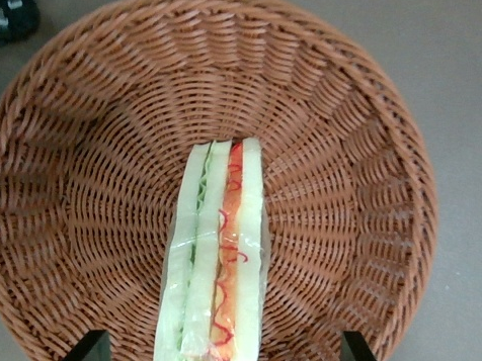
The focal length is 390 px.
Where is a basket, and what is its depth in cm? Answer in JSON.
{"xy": [52, 167], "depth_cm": 27.2}
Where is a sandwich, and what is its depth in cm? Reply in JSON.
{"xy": [214, 286], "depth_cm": 19.8}
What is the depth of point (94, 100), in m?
0.27
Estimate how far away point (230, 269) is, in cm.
20.5
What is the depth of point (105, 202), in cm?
28.4
